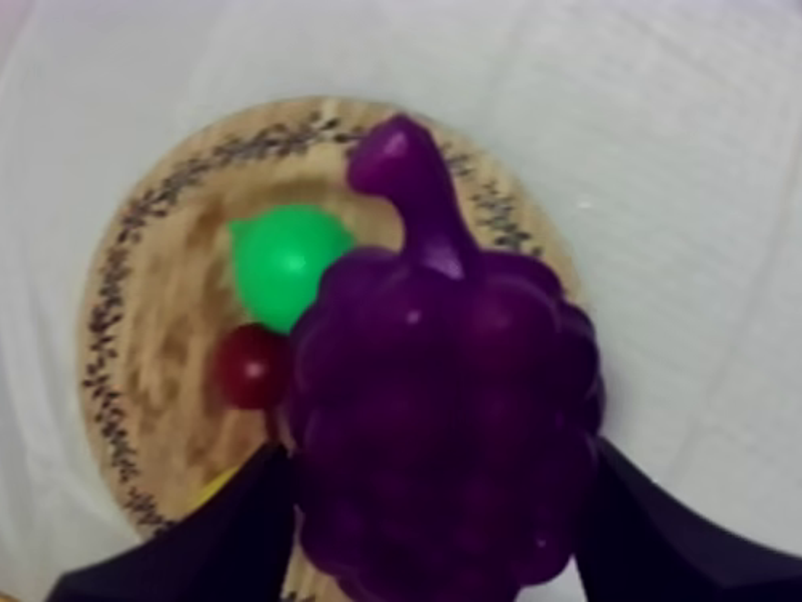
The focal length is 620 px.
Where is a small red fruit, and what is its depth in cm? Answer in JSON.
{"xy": [252, 367], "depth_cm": 31.7}
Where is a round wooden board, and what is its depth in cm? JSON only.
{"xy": [136, 337], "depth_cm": 37.4}
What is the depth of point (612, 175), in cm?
33.1
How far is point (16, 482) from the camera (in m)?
0.400
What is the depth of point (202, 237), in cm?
36.9
